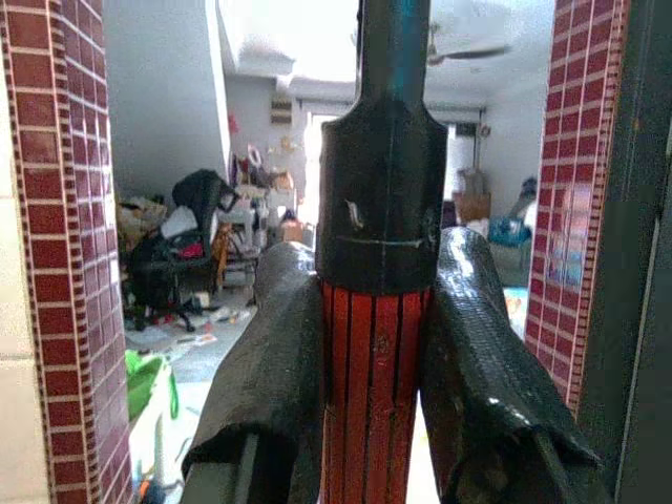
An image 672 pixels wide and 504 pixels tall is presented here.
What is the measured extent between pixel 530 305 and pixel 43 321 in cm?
90.5

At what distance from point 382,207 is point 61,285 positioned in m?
0.683

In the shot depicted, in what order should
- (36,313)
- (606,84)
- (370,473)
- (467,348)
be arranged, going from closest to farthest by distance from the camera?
1. (467,348)
2. (370,473)
3. (36,313)
4. (606,84)

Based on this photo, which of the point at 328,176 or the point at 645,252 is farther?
the point at 645,252

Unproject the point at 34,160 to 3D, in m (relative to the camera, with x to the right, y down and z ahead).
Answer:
(-0.411, -0.122, 0.572)

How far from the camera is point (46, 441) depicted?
65.3 centimetres

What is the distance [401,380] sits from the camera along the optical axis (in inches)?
3.09

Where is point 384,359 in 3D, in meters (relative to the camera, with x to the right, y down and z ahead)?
(0.008, 0.020, 0.076)

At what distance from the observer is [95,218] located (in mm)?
666

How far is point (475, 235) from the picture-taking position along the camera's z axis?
0.305ft

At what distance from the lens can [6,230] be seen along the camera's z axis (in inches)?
23.23

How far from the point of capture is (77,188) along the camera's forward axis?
60.2cm

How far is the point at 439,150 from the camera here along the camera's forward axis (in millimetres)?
67

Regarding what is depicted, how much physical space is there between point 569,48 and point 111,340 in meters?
1.001

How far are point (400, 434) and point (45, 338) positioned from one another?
2.319 feet

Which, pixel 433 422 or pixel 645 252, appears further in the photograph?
pixel 645 252

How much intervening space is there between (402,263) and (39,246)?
2.237 feet

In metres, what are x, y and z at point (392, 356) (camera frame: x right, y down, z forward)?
(0.010, 0.019, 0.076)

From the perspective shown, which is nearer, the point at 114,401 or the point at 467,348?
the point at 467,348

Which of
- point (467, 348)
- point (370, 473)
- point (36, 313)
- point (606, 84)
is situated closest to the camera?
point (467, 348)

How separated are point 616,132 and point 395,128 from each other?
0.839 meters

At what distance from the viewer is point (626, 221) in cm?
75.9

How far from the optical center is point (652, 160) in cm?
74.9
